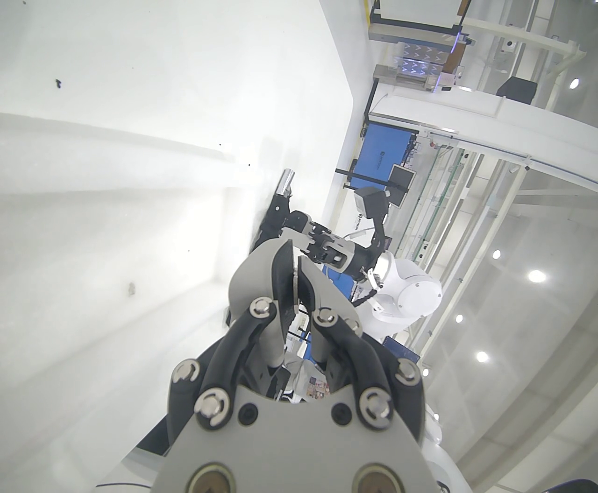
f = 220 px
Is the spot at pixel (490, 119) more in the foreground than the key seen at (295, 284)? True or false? false
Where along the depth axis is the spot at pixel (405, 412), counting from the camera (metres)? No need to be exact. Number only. 0.06
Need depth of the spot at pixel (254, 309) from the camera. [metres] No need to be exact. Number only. 0.09
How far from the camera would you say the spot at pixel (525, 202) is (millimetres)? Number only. 4039
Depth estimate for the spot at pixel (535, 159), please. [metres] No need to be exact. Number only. 3.06
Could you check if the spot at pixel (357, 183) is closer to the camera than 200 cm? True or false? false
